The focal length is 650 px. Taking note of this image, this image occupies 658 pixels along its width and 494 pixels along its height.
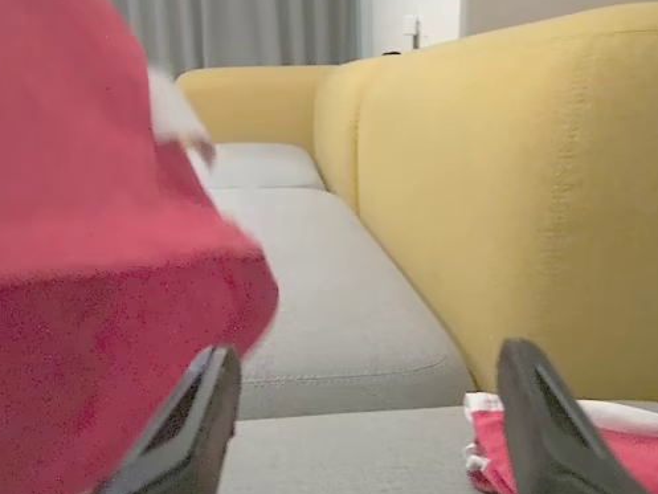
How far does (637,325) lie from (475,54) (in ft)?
1.388

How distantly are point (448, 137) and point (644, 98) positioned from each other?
30.8 centimetres

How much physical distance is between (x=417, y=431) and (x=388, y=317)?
1.007 ft

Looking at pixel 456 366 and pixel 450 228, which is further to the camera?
pixel 450 228

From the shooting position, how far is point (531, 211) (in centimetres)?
61.0

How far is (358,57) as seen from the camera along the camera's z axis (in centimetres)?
366.1

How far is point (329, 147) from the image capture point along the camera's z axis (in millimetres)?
2099

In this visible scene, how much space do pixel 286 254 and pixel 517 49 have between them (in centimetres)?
43.4

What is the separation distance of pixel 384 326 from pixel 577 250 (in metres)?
0.235

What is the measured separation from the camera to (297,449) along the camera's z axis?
0.427 meters

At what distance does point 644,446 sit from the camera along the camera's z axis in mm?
360

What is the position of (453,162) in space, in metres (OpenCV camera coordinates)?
(0.154, -0.104, 0.814)

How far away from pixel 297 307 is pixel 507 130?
1.004 feet

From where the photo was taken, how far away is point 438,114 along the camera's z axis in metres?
0.909

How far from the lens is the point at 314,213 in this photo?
1299 mm

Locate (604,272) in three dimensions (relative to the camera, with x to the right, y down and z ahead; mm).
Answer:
(252, 23, 588)

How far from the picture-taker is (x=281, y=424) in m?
0.468

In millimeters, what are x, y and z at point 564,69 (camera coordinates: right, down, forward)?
(211, -158, 592)

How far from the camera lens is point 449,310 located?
2.672 ft
